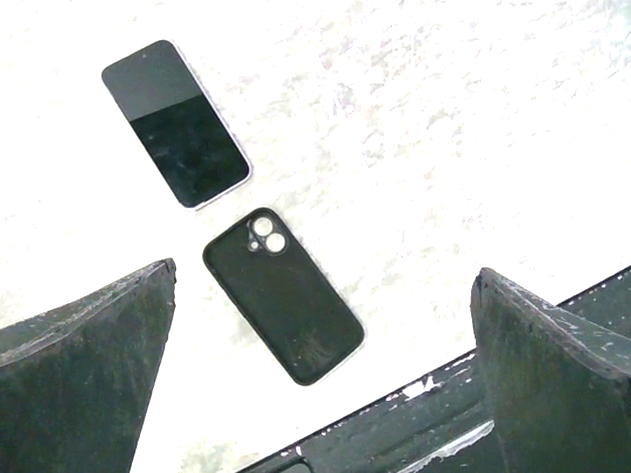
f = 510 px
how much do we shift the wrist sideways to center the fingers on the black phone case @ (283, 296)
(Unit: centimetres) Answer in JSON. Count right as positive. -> {"right_cm": -4.8}
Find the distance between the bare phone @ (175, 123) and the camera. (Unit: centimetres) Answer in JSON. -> {"value_cm": 44.4}
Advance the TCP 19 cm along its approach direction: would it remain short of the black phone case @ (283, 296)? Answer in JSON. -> {"value": false}
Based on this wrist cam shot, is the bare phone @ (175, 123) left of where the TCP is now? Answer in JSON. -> {"value": true}
